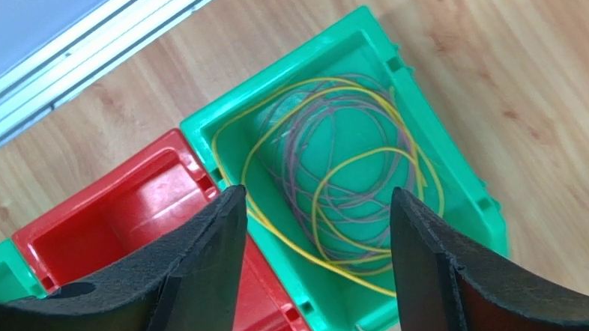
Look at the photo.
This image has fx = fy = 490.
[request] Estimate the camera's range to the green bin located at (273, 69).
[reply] 0.257 meters
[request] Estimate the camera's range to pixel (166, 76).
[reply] 0.348 meters
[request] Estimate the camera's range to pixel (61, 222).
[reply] 0.289 meters
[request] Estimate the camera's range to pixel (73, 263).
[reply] 0.309 meters
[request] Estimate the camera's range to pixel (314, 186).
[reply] 0.341 meters
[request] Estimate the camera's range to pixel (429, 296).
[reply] 0.097 meters
